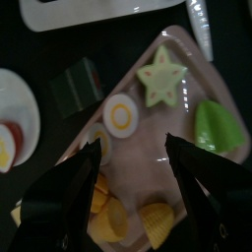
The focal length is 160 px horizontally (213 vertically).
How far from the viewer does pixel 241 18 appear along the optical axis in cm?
17.2

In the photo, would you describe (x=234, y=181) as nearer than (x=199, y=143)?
Yes

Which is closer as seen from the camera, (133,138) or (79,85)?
(79,85)

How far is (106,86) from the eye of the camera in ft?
0.652

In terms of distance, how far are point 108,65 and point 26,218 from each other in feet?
0.513

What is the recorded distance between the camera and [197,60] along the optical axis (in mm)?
175

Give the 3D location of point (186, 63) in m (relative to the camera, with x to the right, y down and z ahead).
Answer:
(0.072, -0.056, 0.181)

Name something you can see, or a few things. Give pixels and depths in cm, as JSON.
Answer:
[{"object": "star-shaped slice", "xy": [162, 77], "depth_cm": 16.1}, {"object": "orange segments", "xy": [110, 212], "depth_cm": 19.3}, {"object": "cutting board", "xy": [148, 162], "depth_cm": 20.3}]

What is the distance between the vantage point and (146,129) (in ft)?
0.652

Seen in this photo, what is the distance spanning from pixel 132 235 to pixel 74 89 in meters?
0.167

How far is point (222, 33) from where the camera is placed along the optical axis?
17.6cm

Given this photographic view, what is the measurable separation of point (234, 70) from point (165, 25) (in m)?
0.089

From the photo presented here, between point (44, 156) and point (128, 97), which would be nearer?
point (128, 97)

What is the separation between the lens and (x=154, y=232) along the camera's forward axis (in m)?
0.180

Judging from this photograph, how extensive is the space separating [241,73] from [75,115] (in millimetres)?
207

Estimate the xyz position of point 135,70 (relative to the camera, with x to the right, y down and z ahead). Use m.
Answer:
(0.011, -0.050, 0.183)

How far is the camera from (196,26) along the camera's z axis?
17.4 cm

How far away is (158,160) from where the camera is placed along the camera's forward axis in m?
0.202
